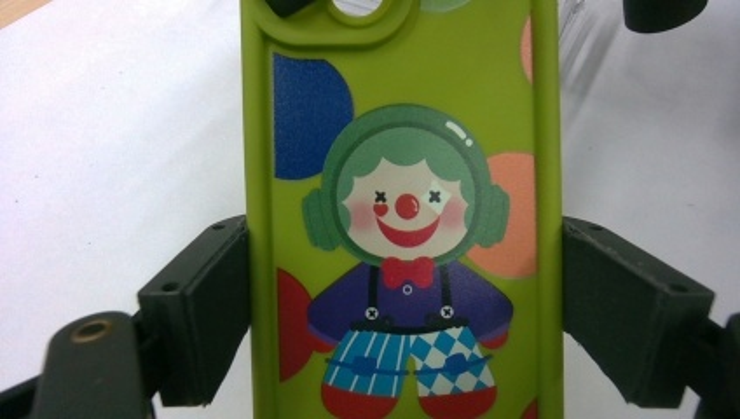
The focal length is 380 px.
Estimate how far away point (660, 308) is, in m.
0.060
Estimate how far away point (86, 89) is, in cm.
24.5
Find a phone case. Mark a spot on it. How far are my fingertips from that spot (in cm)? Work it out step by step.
Where the fingertips would meet: at (402, 234), depth ≈ 11.4 cm
Phone case: at (402, 147), depth ≈ 8.7 cm
Ahead = object depth − fingertip depth = 8.7 − 11.4 = -2.7 cm
Right of the fingertips ≈ -0.2 cm
Down from the fingertips ≈ -2.2 cm
Distance = √(ahead² + right² + down²) = √((-2.7)² + (-0.2)² + (-2.2)²) = 3.5 cm
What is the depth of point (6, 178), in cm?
21.0
